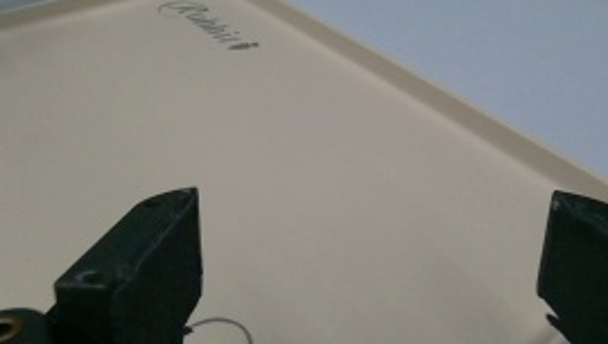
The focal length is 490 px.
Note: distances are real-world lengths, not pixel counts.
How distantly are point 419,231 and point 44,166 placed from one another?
0.600ft

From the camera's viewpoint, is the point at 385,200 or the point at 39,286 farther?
the point at 385,200

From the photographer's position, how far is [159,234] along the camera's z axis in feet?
0.257

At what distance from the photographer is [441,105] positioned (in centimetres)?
26.3

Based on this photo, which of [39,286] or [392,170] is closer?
[39,286]

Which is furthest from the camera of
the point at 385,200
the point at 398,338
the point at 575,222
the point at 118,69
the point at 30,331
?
the point at 118,69

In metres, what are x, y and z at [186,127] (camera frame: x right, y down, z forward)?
(-0.062, -0.023, 0.265)

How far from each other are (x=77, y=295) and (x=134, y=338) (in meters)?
0.010

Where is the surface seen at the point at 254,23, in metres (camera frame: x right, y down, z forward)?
(-0.035, -0.106, 0.356)

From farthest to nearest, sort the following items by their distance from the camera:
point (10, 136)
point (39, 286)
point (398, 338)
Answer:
point (10, 136) → point (39, 286) → point (398, 338)

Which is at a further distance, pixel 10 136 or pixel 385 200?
pixel 10 136

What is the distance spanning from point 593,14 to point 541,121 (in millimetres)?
158

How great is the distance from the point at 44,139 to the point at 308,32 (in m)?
0.176

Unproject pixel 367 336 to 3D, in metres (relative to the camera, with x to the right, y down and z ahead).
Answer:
(0.022, 0.057, 0.169)

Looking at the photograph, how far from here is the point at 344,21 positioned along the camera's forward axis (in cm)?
36.7

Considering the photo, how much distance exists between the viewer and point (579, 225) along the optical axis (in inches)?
3.31

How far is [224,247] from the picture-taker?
202mm

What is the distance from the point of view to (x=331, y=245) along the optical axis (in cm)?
20.1

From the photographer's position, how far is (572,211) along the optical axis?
0.283 feet

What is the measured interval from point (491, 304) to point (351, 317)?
0.052 metres

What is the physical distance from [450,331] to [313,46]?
0.214 m

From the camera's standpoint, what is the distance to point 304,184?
22.8 centimetres

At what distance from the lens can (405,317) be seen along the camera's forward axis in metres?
0.174
